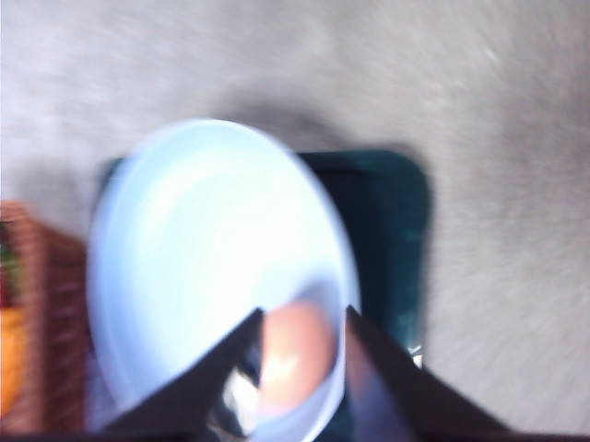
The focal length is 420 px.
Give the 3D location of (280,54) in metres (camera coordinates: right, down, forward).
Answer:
(-0.013, -0.096, 0.244)

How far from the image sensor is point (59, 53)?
1.290 feet

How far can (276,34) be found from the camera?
0.24 m

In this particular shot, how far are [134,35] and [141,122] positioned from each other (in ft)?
0.23

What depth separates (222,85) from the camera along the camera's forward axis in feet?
0.89

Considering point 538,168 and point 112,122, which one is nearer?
point 538,168

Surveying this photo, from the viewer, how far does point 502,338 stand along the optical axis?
0.18 m

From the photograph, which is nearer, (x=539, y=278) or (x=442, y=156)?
(x=539, y=278)

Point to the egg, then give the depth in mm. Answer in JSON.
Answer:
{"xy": [292, 354], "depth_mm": 189}

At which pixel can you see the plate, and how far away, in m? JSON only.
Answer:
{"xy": [203, 250], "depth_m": 0.269}

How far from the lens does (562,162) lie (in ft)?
0.54

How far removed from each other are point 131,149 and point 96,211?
0.216 ft

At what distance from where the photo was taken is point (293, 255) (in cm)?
22.9

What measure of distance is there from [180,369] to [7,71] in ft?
1.32

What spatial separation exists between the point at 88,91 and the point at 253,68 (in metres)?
0.19

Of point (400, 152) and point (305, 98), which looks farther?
point (305, 98)

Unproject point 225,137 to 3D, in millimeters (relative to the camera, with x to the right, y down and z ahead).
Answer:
(-43, -46, 230)

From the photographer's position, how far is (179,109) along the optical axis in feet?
0.97

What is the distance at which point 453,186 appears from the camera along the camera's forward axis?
0.19 m
